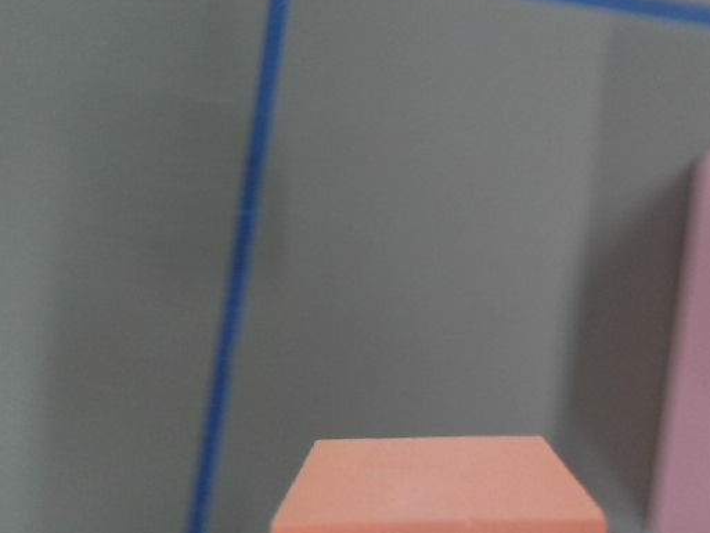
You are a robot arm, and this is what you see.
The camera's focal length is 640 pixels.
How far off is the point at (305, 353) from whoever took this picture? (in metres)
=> 0.344 m
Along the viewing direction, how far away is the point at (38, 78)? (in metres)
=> 0.336 m
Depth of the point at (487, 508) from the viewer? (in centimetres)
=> 11.6 cm
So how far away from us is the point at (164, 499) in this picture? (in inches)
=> 13.9 in
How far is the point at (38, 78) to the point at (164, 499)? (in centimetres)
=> 23.0 cm
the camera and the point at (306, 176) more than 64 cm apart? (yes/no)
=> no
